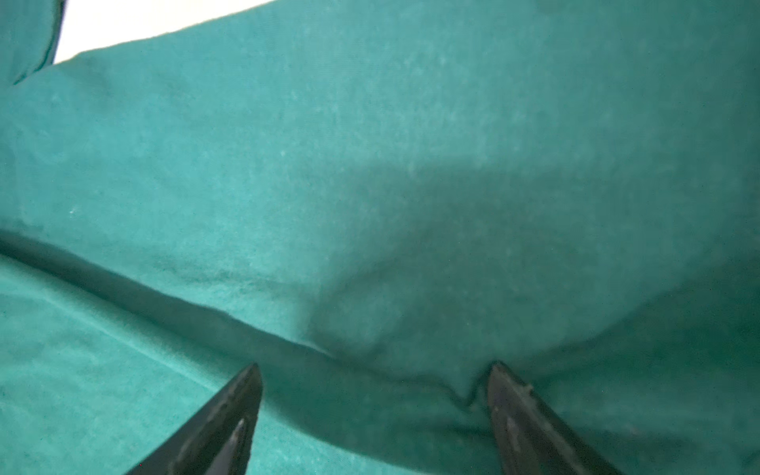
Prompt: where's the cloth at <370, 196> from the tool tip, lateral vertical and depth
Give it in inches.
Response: Relative to the jaws and in their own frame, the cloth at <370, 196> is 0.0 inches to the left, 2.0 inches up and 1.7 inches forward.

